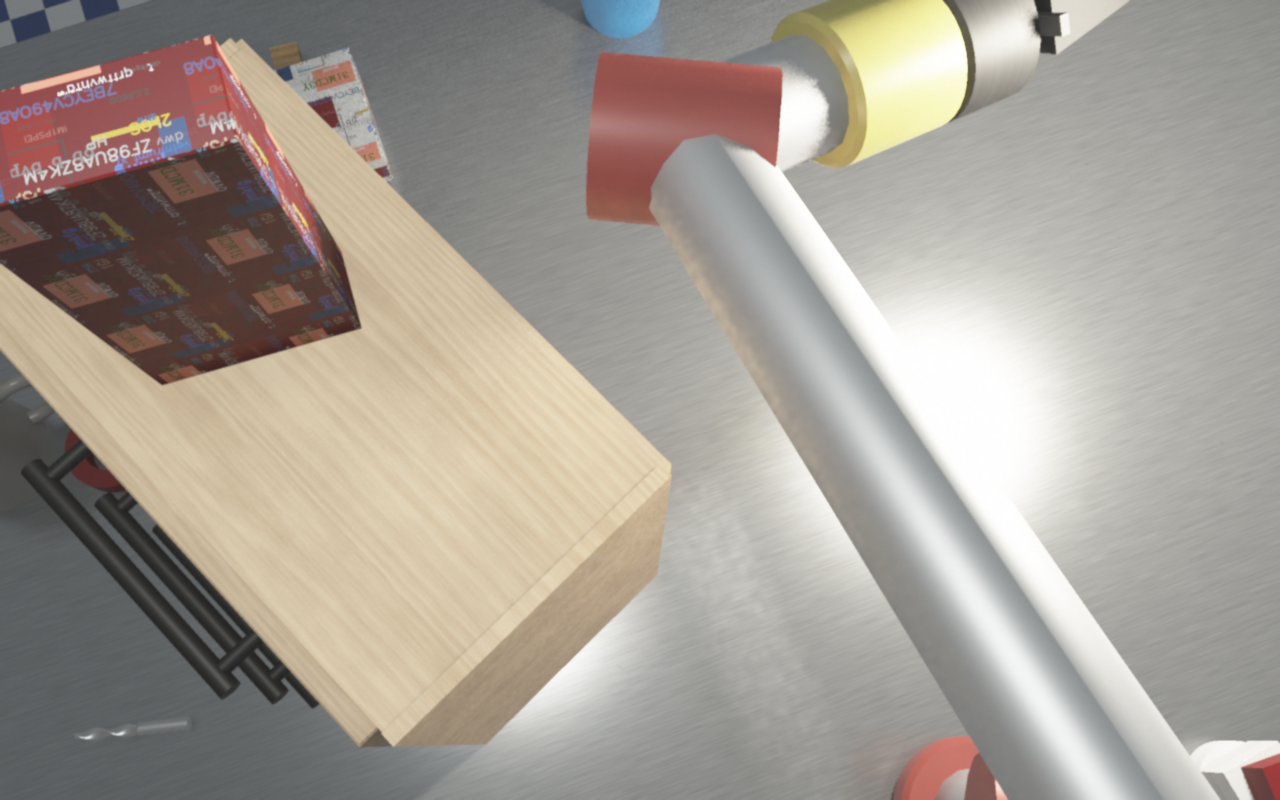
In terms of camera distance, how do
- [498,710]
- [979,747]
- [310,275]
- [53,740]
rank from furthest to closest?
1. [53,740]
2. [498,710]
3. [310,275]
4. [979,747]

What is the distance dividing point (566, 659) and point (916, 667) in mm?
237

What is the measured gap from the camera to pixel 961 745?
0.851 metres

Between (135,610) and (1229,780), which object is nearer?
(1229,780)

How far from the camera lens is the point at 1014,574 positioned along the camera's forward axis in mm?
428

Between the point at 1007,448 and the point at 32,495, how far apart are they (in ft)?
2.238

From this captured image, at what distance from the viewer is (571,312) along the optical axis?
0.959 meters

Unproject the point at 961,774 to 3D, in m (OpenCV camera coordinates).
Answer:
(0.200, 0.233, 0.827)

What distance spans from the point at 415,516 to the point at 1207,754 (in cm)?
57.8

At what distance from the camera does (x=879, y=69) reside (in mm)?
578

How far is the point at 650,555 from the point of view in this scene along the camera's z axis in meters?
0.768

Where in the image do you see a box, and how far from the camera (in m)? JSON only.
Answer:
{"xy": [166, 214], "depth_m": 0.433}

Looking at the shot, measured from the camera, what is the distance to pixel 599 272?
0.967 meters

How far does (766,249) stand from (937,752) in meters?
0.465

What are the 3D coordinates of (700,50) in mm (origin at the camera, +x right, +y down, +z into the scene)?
(46, -266, 1012)

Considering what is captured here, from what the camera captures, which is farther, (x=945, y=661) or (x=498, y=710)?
(x=498, y=710)

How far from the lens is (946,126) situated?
0.997 meters

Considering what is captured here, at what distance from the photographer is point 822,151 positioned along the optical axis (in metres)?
0.596
